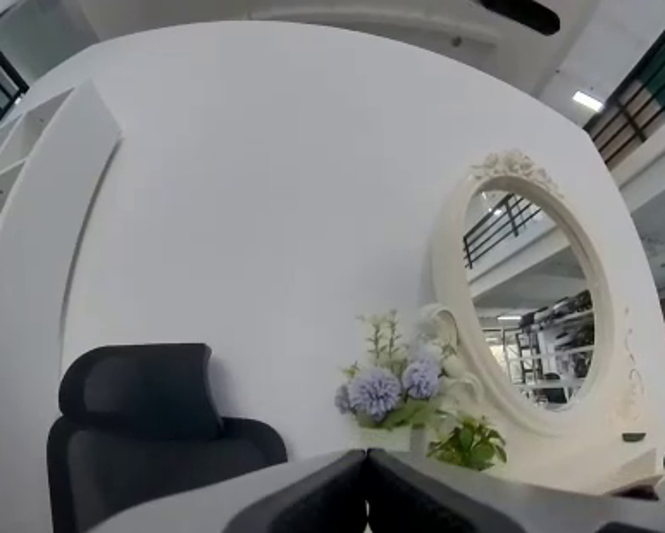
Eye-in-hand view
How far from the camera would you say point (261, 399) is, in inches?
~17.6 in
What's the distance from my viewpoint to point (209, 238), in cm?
~59.9 cm
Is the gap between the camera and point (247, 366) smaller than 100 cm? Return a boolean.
true
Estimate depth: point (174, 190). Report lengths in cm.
~67.1 cm
